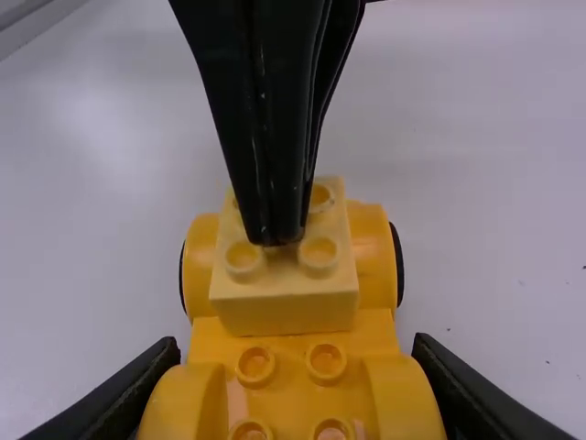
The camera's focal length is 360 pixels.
State the distance between the gripper fingertips and the brick at (x=288, y=309).
Approximately 1.9 cm
